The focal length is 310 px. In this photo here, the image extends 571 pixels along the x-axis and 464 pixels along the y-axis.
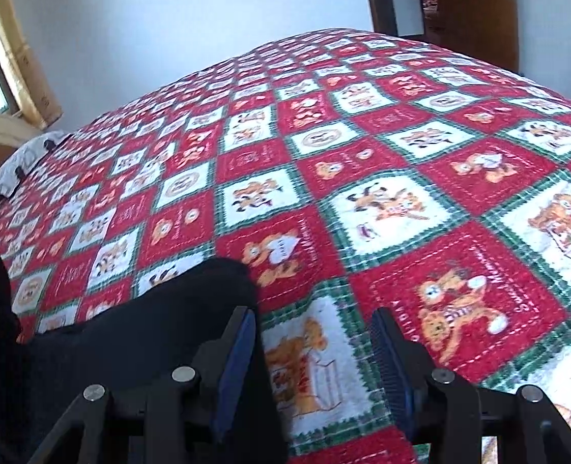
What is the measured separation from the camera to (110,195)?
1.591 feet

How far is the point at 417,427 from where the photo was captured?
0.060 meters

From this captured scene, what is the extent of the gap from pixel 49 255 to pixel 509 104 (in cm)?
67.9

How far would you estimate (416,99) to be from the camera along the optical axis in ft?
1.331

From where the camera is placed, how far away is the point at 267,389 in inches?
5.78

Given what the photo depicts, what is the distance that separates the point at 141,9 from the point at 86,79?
672 mm

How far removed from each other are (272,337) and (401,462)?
0.105 m

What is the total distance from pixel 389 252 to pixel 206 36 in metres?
2.330

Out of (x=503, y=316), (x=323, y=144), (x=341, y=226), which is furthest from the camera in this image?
(x=323, y=144)

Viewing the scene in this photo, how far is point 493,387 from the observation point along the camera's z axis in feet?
0.339

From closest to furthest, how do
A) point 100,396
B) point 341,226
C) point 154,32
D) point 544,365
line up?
point 100,396 → point 544,365 → point 341,226 → point 154,32

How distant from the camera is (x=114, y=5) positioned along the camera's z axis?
1570 mm

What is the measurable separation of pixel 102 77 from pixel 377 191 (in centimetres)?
250.1

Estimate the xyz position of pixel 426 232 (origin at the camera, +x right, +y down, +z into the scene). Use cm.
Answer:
(9.2, 0.0, 19.1)

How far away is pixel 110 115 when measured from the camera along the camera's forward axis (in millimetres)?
1216

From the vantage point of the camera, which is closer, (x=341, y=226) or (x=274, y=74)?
(x=341, y=226)

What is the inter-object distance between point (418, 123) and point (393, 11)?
156.81 inches

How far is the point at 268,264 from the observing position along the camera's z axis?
23.1 cm

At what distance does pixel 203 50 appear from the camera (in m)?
1.968

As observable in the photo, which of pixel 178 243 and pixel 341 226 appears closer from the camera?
pixel 341 226

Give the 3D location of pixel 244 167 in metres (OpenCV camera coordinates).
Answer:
(-0.051, -0.077, 0.371)

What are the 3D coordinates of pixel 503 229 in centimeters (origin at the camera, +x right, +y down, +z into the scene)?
(13.4, -0.2, 16.0)

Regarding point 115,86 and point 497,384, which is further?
point 115,86
